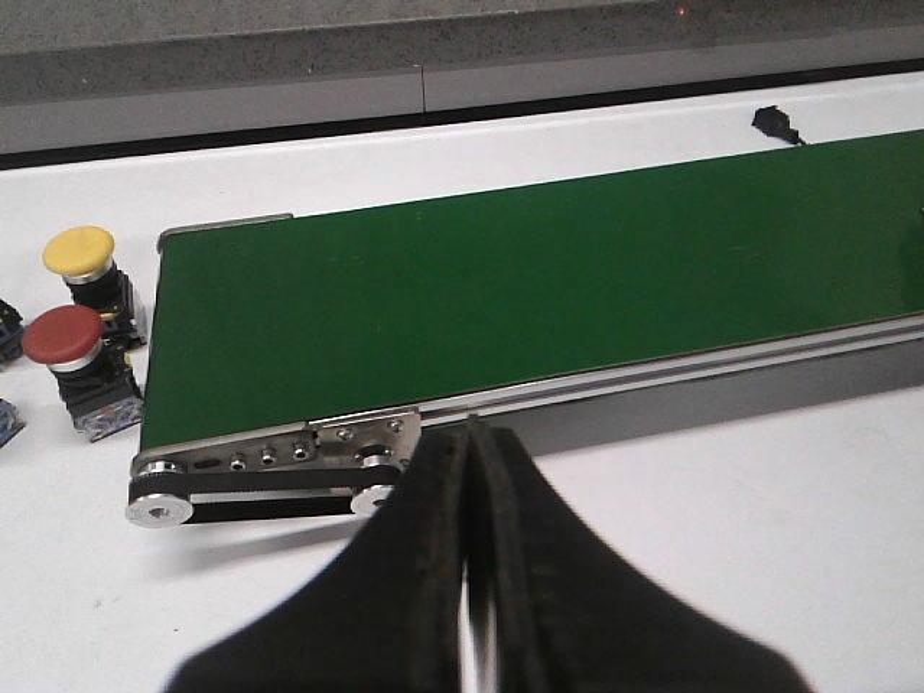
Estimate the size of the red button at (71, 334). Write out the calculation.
Real size ≈ 3.7 cm
Opposite edges: (25, 334), (101, 334)
Size in pixels = 101 − 25 = 76 px
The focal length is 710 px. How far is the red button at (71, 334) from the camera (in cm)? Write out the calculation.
Depth = focal length × real size / size in pixels = 710 × 3.7 / 76 = 34.6 cm
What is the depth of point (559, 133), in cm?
61.1
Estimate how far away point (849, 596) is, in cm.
34.7
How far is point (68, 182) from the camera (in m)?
0.567
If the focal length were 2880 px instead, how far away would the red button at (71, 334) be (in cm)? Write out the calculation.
Depth = focal length × real size / size in pixels = 2880 × 3.7 / 76 = 140.2 cm
